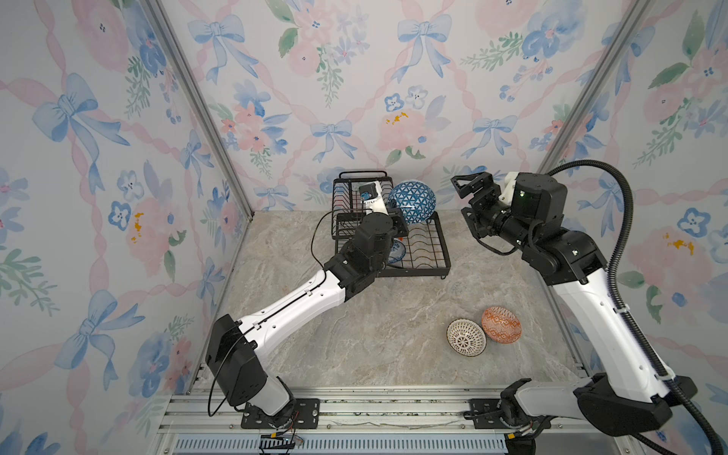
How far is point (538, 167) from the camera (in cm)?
107.9
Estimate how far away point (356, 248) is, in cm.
54.4
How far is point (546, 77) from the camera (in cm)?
83.6
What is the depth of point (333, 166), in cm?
108.1
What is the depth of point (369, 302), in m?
0.964
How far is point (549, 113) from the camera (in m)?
0.923
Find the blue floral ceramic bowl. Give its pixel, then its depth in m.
(397, 251), 1.052 m
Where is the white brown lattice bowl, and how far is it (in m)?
(465, 336), 0.875 m
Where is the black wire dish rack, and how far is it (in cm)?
(426, 253), 108.6 cm
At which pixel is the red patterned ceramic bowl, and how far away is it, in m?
(502, 325), 0.900 m
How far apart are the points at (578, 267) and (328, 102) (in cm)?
81.5
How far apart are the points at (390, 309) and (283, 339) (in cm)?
52.9
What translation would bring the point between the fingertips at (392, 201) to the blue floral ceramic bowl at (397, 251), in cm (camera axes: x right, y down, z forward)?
4.8, 13.8, 34.2
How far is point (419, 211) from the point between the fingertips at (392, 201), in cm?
7.4
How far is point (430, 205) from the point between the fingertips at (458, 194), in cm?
8.1
